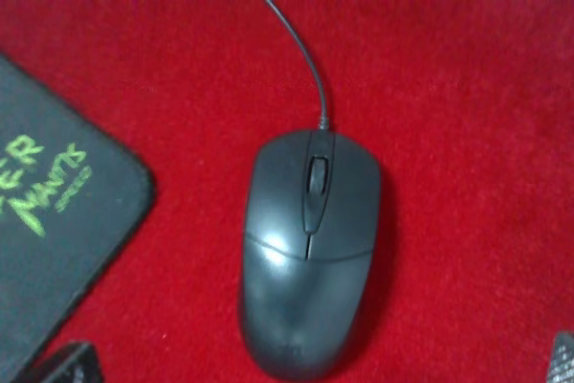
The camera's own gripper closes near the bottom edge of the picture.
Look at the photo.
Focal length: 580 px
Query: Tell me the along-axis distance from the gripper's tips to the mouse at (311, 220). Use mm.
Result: 126
